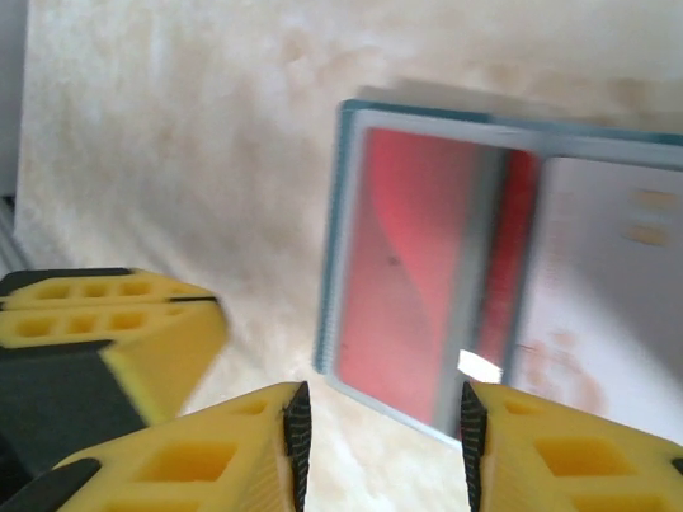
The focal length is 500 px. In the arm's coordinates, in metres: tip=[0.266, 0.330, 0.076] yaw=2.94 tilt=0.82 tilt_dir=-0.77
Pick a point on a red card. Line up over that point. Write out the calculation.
Red card: at (403, 262)
Spot straight below the gripper: (512, 347)
Offset right in the image ≈ -0.036 m
Offset up in the image ≈ 0.019 m
Image right, in the arm's axes = (cos(yaw), sin(yaw)) = (cos(2.94), sin(2.94)) = (-0.980, 0.200)
Image up, in the arm's axes = (-sin(yaw), cos(yaw)) = (-0.200, -0.980)
Move = offset right * image right + offset up * image up = -0.036 * (-0.980, 0.200) + 0.019 * (-0.200, -0.980) = (0.031, -0.026) m
New position = tip + move = (0.266, 0.330) + (0.031, -0.026) = (0.297, 0.304) m
Length of the move = sqrt(0.031^2 + (-0.026)^2) = 0.040 m
Lined up already (within 0.02 m)? 0.040 >= 0.02, so no
